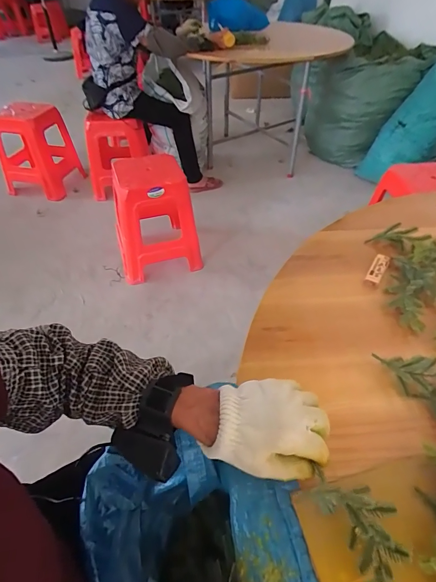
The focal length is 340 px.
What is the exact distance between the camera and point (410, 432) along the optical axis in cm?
38.6

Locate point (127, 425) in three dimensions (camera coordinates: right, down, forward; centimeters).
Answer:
(-9.2, 13.6, 34.5)

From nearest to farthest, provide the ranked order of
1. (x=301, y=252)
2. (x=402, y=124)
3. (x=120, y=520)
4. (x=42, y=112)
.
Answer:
(x=120, y=520) < (x=301, y=252) < (x=42, y=112) < (x=402, y=124)

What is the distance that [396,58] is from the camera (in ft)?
7.290

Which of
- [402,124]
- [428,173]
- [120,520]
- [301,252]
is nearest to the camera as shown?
[120,520]

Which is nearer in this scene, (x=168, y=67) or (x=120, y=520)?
(x=120, y=520)

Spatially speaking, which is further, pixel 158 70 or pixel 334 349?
pixel 158 70

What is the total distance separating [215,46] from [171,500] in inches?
77.11

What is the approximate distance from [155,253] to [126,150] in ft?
3.147

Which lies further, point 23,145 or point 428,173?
point 23,145

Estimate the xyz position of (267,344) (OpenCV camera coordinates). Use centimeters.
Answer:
(6.9, 7.5, 47.5)

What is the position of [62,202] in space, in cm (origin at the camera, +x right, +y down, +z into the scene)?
(-89.3, -50.7, 195.7)

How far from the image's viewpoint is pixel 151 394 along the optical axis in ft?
1.109

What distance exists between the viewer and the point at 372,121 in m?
2.337

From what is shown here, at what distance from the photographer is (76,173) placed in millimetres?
2027

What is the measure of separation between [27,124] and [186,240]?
1.033 m

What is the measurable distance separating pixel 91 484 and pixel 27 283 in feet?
4.649

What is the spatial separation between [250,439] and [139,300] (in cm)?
134.6

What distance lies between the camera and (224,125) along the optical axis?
2.645 m

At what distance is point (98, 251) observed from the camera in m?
1.728

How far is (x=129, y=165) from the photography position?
1.443 m

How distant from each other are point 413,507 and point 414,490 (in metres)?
0.017

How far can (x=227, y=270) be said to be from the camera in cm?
179.6
